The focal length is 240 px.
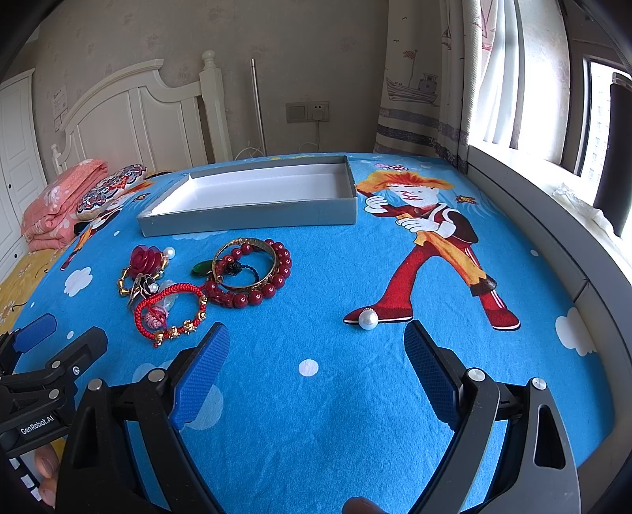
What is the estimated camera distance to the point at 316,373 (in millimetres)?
143

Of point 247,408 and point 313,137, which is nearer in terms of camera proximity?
point 247,408

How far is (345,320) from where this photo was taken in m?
0.174

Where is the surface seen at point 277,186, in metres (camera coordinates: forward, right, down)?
(0.369, -0.064, -0.119)

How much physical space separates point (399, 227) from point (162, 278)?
0.873 feet

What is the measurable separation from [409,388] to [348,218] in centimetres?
18.4

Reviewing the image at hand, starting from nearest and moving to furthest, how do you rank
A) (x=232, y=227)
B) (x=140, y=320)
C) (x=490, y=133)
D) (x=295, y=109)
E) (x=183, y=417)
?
(x=183, y=417), (x=140, y=320), (x=232, y=227), (x=490, y=133), (x=295, y=109)

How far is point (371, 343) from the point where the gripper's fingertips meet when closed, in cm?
5.0

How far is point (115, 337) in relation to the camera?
161 millimetres

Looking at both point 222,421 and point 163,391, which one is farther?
point 222,421

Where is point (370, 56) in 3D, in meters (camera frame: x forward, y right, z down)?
(0.695, 0.210, -0.810)

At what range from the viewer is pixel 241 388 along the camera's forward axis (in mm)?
135

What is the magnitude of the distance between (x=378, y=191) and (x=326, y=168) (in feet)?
0.344

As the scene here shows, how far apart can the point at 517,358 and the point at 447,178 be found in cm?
35.8

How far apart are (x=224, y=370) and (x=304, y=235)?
6.37 inches

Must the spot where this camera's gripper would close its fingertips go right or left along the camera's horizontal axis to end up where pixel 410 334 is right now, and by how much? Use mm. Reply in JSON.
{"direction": "right", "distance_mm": 43}

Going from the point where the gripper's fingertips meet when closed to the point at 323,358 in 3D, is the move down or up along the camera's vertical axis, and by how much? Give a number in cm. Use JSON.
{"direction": "down", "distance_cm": 2.7}

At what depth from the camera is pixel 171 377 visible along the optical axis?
0.221ft

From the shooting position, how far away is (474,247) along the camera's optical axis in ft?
0.753

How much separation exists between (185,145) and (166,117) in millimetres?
183

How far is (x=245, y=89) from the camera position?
2.646 ft

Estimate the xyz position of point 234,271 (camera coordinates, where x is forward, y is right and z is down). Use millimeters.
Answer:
(211, -75, 9)

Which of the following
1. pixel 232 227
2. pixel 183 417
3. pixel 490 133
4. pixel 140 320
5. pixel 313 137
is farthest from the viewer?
pixel 313 137

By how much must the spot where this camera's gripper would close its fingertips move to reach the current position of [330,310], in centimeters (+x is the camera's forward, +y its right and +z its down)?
(5.3, 0.8, 0.1)

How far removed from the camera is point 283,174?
1.309 ft

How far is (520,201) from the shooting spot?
251 millimetres

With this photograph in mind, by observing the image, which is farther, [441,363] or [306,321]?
[306,321]
